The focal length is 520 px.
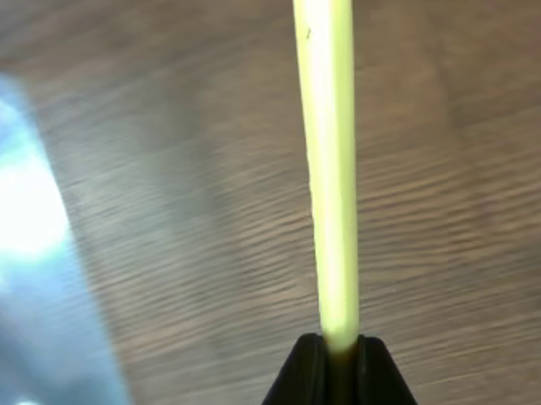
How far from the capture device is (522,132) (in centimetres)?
17.4

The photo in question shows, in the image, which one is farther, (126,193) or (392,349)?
(126,193)

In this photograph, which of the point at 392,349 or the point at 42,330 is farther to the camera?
the point at 42,330

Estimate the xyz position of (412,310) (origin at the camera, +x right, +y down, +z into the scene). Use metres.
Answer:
(0.055, 0.042, 0.198)

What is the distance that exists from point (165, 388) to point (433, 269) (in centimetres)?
12.9

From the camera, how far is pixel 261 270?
216mm

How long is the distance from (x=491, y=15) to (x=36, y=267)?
21.7cm

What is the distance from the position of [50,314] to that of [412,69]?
0.623 ft

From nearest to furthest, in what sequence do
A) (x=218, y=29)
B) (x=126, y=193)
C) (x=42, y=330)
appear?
(x=218, y=29), (x=126, y=193), (x=42, y=330)

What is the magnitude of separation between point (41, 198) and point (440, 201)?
0.170 m

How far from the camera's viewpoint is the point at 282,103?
0.201 metres

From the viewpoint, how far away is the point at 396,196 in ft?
0.632

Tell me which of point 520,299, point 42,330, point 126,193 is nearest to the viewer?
point 520,299

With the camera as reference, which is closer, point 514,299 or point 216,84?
point 514,299

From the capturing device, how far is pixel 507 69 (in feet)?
0.565

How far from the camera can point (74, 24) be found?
0.736ft

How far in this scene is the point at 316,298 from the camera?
0.210m

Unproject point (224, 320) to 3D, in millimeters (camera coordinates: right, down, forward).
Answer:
(-18, 49, 225)

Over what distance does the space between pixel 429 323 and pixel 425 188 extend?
0.172 ft

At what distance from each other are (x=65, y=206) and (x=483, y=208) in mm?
175

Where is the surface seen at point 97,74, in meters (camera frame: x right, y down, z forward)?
(-0.071, -0.054, 0.225)

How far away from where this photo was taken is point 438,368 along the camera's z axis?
0.652ft

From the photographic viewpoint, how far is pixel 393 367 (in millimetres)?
79
